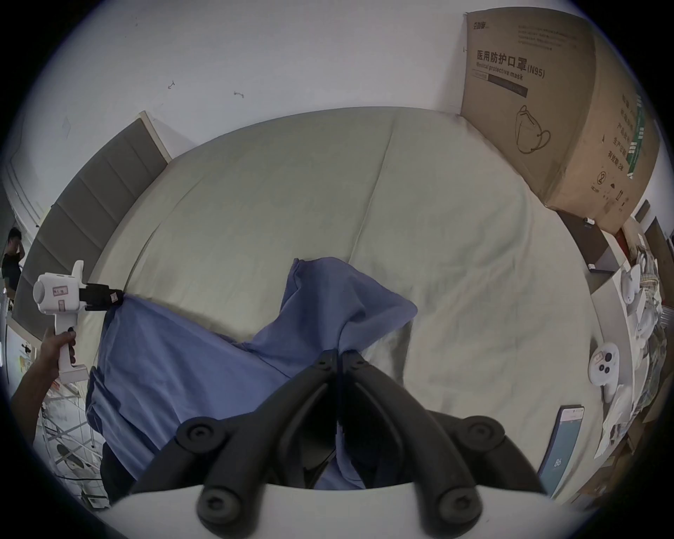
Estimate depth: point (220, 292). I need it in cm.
23.7
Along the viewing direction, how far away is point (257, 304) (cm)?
22.2
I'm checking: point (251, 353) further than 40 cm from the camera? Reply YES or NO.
NO
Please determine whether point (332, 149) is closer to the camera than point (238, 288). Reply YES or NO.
NO
